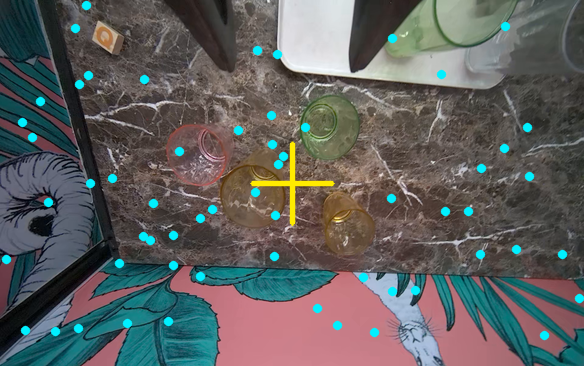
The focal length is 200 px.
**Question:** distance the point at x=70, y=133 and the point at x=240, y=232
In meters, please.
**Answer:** 0.381

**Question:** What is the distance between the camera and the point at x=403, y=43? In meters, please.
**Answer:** 0.277

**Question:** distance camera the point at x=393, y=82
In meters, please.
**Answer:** 0.350

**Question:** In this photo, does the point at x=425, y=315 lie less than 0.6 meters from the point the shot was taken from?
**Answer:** yes

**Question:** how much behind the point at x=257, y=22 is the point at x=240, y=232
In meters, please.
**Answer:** 0.117

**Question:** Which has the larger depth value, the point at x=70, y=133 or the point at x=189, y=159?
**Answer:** point at x=70, y=133

